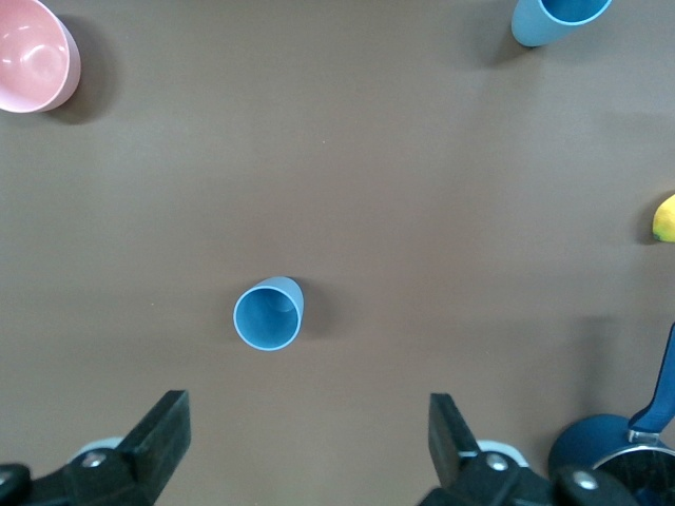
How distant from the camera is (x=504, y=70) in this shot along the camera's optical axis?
0.51 meters

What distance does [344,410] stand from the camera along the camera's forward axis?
598 millimetres

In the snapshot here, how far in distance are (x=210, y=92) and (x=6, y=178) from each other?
1.029ft

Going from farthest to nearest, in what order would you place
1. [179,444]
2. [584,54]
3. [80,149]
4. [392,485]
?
[392,485], [80,149], [584,54], [179,444]

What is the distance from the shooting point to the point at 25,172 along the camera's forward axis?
22.03 inches

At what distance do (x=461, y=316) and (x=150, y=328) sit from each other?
446 mm

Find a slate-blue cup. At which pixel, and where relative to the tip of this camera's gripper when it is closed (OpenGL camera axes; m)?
(269, 314), offset (-0.084, -0.021, -0.387)

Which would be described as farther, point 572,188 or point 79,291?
point 79,291

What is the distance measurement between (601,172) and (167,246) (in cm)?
59.2

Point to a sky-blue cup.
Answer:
[559,19]

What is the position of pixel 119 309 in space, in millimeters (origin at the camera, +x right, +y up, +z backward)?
(-319, -79, -587)

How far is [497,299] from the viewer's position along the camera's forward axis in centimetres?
56.2

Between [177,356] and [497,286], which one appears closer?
[497,286]

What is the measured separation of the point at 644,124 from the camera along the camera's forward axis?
51.6cm

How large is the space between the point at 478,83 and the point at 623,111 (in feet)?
0.62

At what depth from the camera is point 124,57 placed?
1.736ft

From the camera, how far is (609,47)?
0.50 metres

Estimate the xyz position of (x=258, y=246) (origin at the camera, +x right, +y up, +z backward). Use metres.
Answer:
(-0.112, 0.012, -0.563)

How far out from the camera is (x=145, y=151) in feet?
1.80
